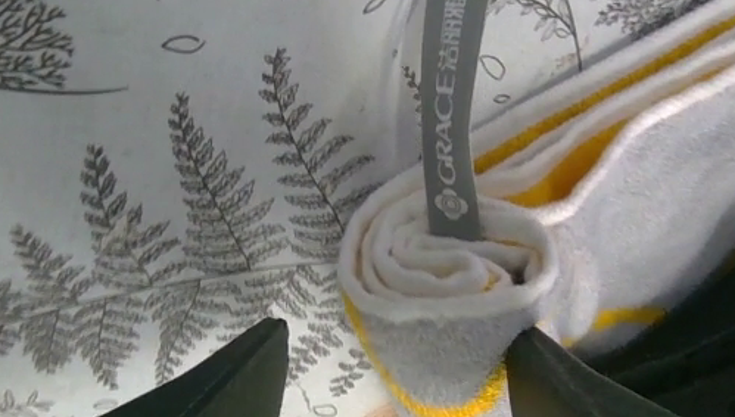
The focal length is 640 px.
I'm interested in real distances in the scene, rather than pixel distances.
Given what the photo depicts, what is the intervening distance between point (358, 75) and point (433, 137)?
0.88 inches

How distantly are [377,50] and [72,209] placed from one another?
0.216ft

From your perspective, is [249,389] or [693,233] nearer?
[249,389]

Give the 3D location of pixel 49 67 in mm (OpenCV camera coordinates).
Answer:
(-51, -23, 107)

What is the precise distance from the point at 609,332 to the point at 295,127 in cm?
12.7

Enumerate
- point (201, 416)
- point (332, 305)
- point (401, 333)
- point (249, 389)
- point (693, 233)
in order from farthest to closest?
point (693, 233)
point (332, 305)
point (401, 333)
point (249, 389)
point (201, 416)

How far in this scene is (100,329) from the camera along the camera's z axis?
13.8cm

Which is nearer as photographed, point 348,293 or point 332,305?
point 348,293

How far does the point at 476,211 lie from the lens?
140mm

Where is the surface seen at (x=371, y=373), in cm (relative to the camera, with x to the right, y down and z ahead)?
(0.1, 4.9, 18.7)

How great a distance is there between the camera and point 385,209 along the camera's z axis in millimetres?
144

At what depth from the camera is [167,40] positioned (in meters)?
0.112

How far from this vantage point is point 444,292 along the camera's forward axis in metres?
0.133

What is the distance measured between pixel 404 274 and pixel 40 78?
76mm

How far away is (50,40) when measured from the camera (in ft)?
0.345

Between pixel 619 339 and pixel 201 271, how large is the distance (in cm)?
13.8

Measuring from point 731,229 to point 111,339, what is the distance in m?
0.181

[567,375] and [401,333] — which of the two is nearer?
[567,375]

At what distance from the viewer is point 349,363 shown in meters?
0.179

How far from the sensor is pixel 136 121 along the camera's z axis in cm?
11.7

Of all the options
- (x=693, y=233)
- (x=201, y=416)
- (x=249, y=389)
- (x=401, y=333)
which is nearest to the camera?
(x=201, y=416)

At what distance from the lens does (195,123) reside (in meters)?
0.122

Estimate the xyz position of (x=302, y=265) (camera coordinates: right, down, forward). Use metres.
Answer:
(-0.015, 0.014, 0.152)
